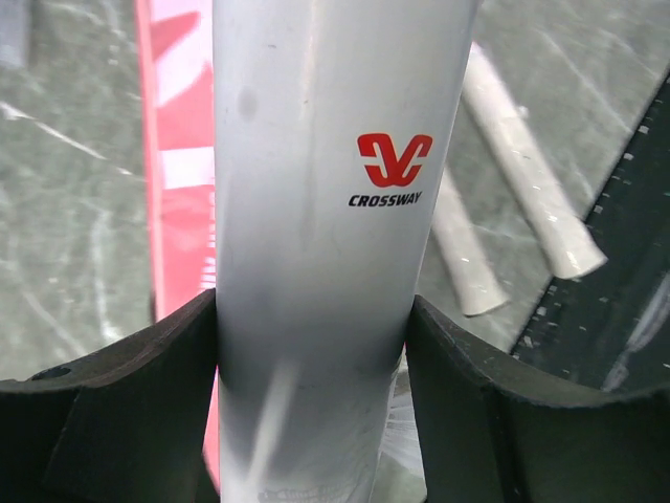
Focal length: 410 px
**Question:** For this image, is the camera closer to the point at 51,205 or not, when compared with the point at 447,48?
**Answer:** no

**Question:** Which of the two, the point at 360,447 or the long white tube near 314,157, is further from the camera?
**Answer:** point at 360,447

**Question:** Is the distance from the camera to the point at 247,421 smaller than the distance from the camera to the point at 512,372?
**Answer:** no

